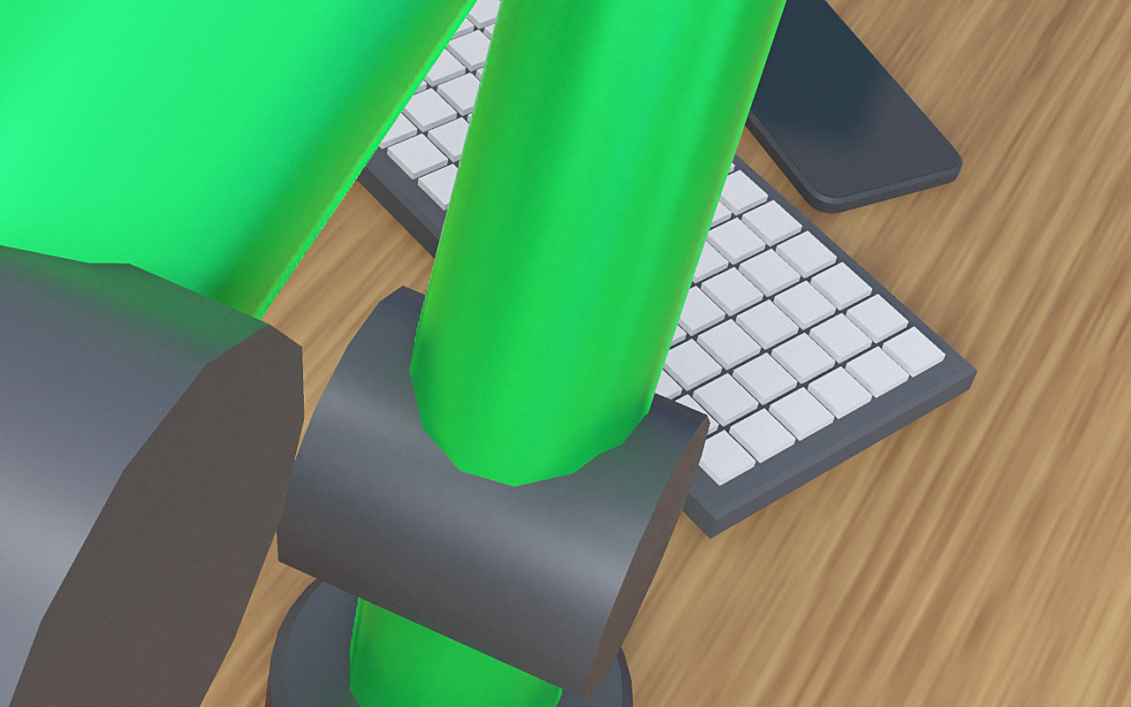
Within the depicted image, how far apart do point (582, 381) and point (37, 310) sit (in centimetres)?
30.0

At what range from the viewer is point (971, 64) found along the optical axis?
38.27 inches

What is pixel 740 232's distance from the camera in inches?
33.49

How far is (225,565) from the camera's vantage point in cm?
30.3

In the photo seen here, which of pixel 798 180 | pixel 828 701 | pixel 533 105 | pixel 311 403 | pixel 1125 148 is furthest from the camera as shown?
pixel 1125 148

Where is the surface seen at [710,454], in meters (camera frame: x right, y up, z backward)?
(0.049, -0.034, -0.773)

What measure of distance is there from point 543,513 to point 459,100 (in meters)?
0.337

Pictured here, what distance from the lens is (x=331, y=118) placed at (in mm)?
303

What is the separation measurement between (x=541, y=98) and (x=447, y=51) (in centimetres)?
38.5

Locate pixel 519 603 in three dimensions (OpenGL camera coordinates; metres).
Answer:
(-0.011, -0.062, -0.575)

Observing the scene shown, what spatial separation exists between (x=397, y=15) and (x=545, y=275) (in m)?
0.231

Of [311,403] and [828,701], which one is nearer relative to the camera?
[828,701]

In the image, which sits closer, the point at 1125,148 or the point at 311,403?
the point at 311,403

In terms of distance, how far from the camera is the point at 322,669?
0.666 metres

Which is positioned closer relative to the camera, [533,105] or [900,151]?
[533,105]

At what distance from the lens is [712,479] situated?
76.9 centimetres

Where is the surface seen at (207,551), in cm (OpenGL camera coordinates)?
(-4.5, -2.5, -29.2)

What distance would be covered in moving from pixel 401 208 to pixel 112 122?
0.560m

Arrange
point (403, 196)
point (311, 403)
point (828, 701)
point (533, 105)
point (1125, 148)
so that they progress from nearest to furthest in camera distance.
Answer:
point (533, 105) → point (828, 701) → point (311, 403) → point (403, 196) → point (1125, 148)

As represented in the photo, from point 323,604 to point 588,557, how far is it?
0.140 meters

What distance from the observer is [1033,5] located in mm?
1009

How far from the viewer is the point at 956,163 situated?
2.995ft

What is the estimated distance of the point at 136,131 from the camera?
28.2 cm
